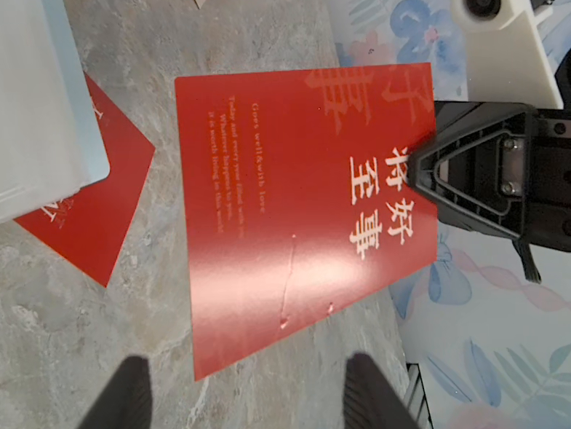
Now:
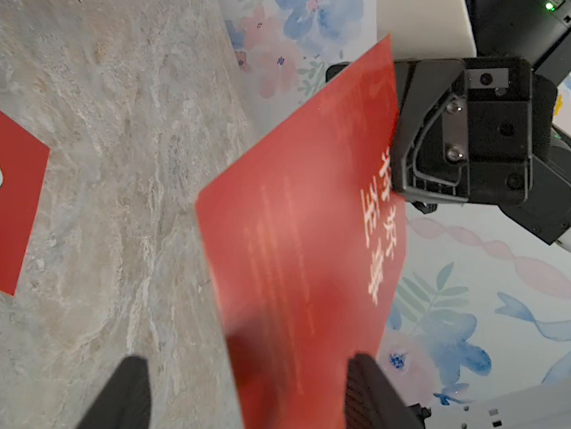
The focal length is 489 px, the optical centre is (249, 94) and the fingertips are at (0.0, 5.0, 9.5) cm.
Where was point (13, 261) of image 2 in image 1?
[109, 253]
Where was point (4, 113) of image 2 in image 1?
[118, 107]
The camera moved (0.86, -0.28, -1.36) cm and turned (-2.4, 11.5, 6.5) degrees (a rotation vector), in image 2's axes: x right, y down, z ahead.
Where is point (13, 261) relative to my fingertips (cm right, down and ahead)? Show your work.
In image 1: (109, 253)
Lens distortion: small
Corrected for the turn = (109, 253) rotated by (2.4, -11.5, -6.5) degrees = (18, 264)
Shift in x = 18 - 13 = 5 px, too small to triangulate
Depth by eye: about 27.1 cm
Right of the camera: about -13.1 cm
Down from the camera: about 8.6 cm
From the fingertips = (right, down, depth) - fingertips = (-13.1, 8.6, 27.1) - (0.0, 5.0, 9.5) = (-13.1, 3.6, 17.6) cm
Would closing now pinch that exact spot? no
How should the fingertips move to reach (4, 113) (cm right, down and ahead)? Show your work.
In image 1: (118, 107)
Lens distortion: small
Corrected for the turn = (118, 107) rotated by (2.4, -11.5, -6.5) degrees = (7, 108)
Shift in y = 108 - 113 = -5 px, too small to triangulate
Depth by eye: about 29.8 cm
Right of the camera = (x - centre x) * depth / focal length = (4 - 249) * 29.8 / 489 = -14.9 cm
Down from the camera = (y - centre y) * depth / focal length = (113 - 94) * 29.8 / 489 = 1.2 cm
From the fingertips = (right, down, depth) - fingertips = (-14.9, 1.2, 29.8) - (0.0, 5.0, 9.5) = (-14.9, -3.8, 20.3) cm
Would closing now pinch that exact spot? no
